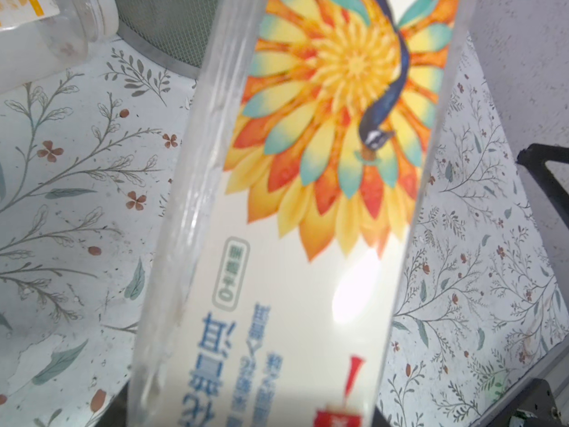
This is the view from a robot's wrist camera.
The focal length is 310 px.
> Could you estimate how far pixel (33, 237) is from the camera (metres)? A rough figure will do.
0.17 m, roughly.
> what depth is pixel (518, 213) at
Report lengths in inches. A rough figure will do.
Roughly 22 in.
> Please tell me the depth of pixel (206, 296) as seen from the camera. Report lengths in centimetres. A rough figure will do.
That's 6 cm.
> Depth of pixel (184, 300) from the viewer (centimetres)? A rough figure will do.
6 cm.
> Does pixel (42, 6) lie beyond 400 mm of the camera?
Nope.
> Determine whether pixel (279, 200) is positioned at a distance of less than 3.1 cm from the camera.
Nope.
